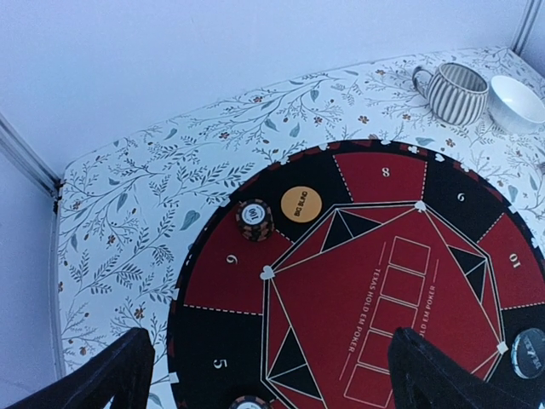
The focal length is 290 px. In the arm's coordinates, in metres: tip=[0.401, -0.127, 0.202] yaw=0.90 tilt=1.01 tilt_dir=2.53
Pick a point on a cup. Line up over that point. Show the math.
Cup: at (456, 91)
Where the gripper would land: (289, 358)
Error right in the picture ≈ 0.257 m
Error up in the picture ≈ 0.306 m
Picture right, in the arm's axes = (cos(yaw), sin(yaw)) = (cos(0.90), sin(0.90)) = (0.622, 0.783)
Picture up, in the arm's axes = (-sin(yaw), cos(yaw)) = (-0.783, 0.622)
Move = error right × picture right + error up × picture up = 0.257 × (0.622, 0.783) + 0.306 × (-0.783, 0.622) = (-0.080, 0.392) m
Target = tip + move = (0.401, -0.127) + (-0.080, 0.392) = (0.321, 0.265) m
Length of the move = √((-0.080)² + 0.392²) = 0.400 m
Lined up before moving (within 0.02 m)? 0.400 ≥ 0.02, so no
